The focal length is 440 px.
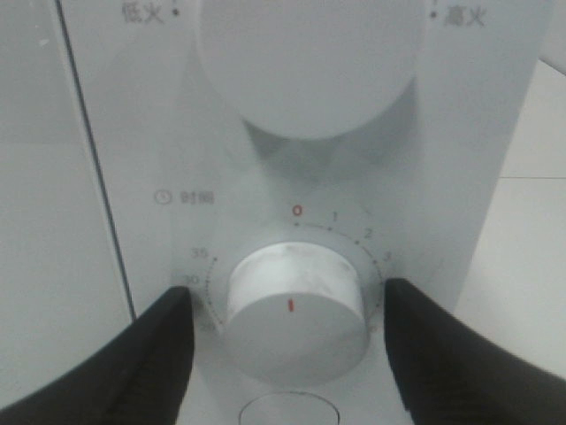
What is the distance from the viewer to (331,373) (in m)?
0.111

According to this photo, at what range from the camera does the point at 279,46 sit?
0.231ft

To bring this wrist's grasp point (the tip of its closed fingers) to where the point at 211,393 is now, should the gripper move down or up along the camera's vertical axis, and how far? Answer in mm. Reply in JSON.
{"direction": "down", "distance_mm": 24}

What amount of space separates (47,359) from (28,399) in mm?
71

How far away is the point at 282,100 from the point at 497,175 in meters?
0.057

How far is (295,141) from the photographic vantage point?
0.313 feet

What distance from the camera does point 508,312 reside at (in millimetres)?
258

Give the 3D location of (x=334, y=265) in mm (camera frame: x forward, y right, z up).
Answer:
(107, 12, -17)

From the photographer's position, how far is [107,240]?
10.8 centimetres

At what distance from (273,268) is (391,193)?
3.3 cm

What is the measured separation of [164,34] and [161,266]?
0.058 m

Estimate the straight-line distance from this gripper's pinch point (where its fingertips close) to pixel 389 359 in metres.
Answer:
0.024

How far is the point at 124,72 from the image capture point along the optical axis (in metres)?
0.085

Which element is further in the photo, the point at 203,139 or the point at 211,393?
the point at 211,393

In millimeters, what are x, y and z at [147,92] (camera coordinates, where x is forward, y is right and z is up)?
(87, -27, 20)

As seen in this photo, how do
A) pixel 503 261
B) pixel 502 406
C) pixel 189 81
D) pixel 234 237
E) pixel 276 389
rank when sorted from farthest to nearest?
1. pixel 503 261
2. pixel 276 389
3. pixel 234 237
4. pixel 189 81
5. pixel 502 406

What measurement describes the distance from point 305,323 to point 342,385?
52mm

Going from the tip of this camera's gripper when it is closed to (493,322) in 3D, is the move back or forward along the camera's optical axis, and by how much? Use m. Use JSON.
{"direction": "forward", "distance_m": 0.135}

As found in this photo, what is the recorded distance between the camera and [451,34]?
8.5 centimetres

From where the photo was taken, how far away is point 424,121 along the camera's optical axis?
3.70 inches

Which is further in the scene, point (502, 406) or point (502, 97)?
point (502, 97)

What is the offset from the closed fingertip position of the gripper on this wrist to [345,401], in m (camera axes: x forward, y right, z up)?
(0.031, 0.015, -0.028)

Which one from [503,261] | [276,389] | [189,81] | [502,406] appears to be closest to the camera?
[502,406]

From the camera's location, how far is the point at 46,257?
11.0cm

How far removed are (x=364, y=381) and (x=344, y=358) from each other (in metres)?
0.039

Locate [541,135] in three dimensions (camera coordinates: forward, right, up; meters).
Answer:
(0.457, 0.263, 0.062)
